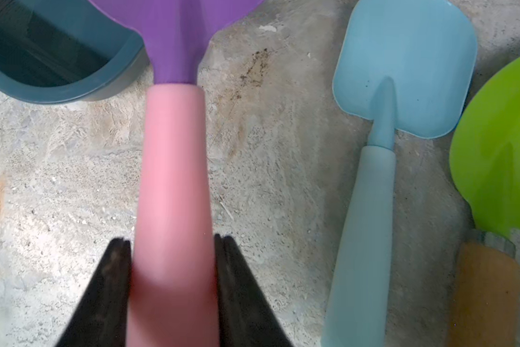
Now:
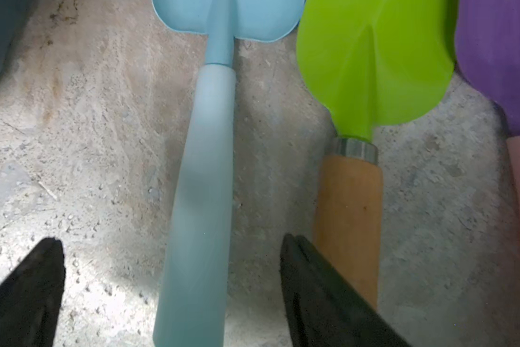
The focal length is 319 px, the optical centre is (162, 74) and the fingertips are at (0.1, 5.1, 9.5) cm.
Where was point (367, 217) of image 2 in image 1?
[508, 300]
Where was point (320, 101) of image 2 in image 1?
[462, 195]
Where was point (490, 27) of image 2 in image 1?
out of view
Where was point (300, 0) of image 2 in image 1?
[457, 111]
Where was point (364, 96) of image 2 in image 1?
[502, 200]
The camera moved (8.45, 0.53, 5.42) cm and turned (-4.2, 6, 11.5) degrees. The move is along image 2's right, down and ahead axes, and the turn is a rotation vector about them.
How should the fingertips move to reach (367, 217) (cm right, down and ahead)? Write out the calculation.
Match in image 1: (508, 300)
Lens distortion: small
With the camera's turn undone = (508, 300) rotated by (4.2, -6, -11.5) degrees = (461, 187)
Shift in x = 461 - 367 = 94 px
Pixels from centre = 461 - 162 = 299 px
Depth = (focal length × move right - pixels from centre × move ahead) / shift = (319 × 8.45 - 299 × 5.42) / 94 = (2695.55 - 1620.58) / 94 = 1074.97 / 94 = 11.4 cm
Right of the camera ≈ 7.3 cm
Down from the camera ≈ 4.8 cm
Offset = (right, down, depth) - fingertips = (7.3, 4.8, 11.4) - (0.1, 5.1, 9.5) = (7.2, -0.3, 1.9) cm
Would the fingertips close on that exact spot? no
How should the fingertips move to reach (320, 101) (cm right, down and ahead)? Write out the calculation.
Match in image 1: (462, 195)
Lens distortion: small
With the camera's turn undone = (462, 195) rotated by (4.2, -6, -11.5) degrees = (414, 108)
Shift in x = 414 - 320 = 94 px
Pixels from centre = 414 - 162 = 252 px
Depth = (focal length × move right - pixels from centre × move ahead) / shift = (319 × 8.45 - 252 × 5.42) / 94 = (2695.55 - 1365.84) / 94 = 1329.71 / 94 = 14.1 cm
Right of the camera = (x - centre x) × depth / focal length = (320 - 162) × 14.1 / 319 = 7.0 cm
Down from the camera = (y - centre y) × depth / focal length = (101 - 74) × 14.1 / 319 = 1.2 cm
Offset = (right, down, depth) - fingertips = (7.0, 1.2, 14.1) - (0.1, 5.1, 9.5) = (6.9, -3.9, 4.6) cm
Would the fingertips close on that exact spot? no
